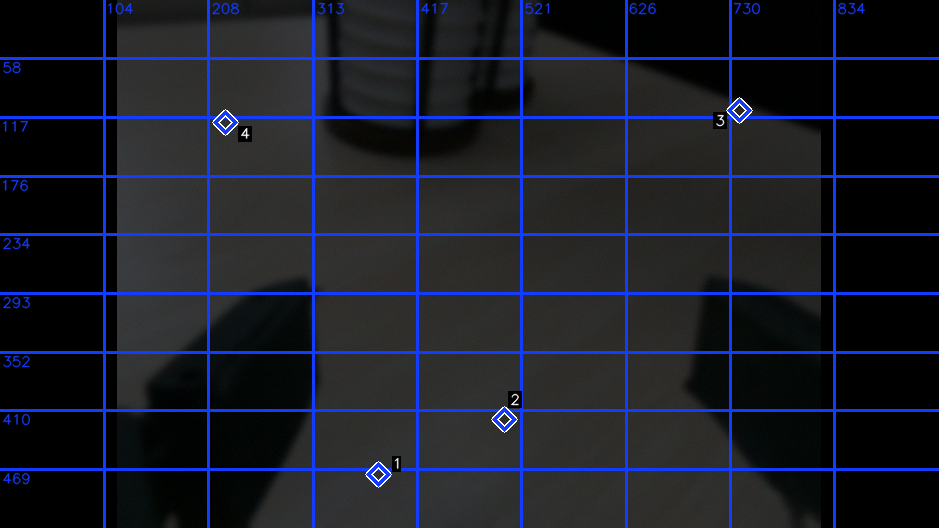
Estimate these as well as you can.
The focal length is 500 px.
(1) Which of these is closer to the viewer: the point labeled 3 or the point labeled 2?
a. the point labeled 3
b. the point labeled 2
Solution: b
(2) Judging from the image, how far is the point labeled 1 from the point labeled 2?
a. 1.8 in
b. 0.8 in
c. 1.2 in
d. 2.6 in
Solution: a
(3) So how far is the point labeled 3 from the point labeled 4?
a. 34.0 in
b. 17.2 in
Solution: b
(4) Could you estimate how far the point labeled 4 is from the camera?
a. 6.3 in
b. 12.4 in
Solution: b
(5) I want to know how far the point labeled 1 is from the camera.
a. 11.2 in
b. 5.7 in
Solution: b
